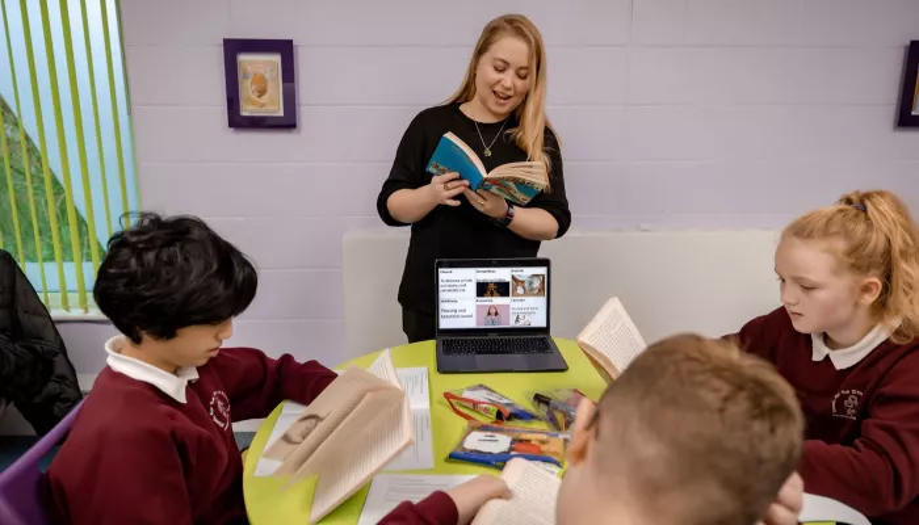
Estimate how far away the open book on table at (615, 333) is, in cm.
145.6
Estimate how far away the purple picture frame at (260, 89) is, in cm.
251.0
